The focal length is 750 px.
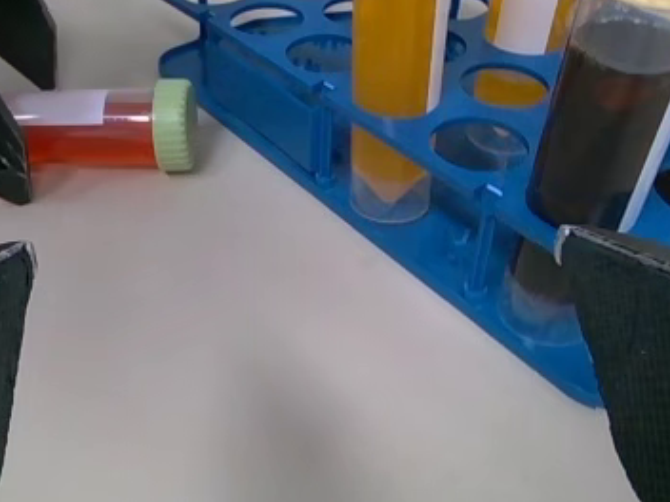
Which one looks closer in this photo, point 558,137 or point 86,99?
point 558,137

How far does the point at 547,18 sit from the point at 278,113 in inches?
4.04

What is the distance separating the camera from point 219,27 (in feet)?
0.917

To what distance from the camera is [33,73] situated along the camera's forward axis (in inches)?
12.08

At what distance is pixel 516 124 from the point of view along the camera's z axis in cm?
24.2

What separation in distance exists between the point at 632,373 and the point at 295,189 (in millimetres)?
203

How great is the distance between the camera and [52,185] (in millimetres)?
275

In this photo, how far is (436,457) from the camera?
7.90 inches

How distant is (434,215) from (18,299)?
0.191 m

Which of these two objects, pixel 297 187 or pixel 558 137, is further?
pixel 297 187

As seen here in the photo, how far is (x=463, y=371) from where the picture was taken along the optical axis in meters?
0.223

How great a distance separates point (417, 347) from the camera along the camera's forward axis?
0.229 m

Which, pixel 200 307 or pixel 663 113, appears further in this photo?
pixel 200 307

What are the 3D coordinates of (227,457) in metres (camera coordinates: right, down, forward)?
(-0.028, 0.053, 0.195)

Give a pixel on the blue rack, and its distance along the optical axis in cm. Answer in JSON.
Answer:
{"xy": [478, 265], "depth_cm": 23.3}

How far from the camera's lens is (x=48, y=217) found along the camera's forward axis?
26.2 cm

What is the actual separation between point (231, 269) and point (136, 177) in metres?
0.063

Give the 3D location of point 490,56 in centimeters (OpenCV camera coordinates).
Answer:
(5.3, -6.8, 27.1)
